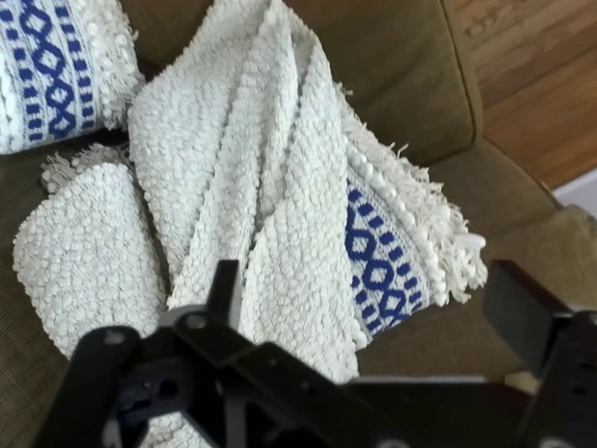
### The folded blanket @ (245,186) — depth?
around 51.1 centimeters

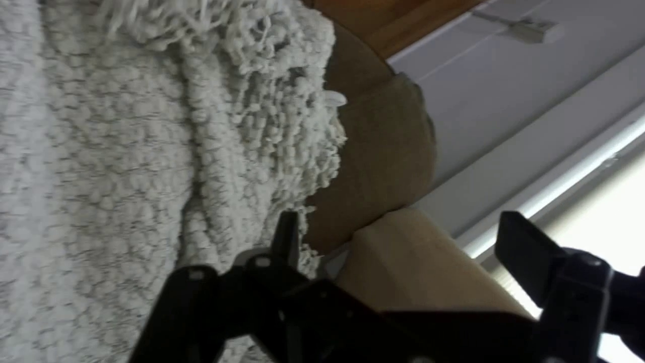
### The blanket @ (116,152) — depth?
around 25.7 centimeters

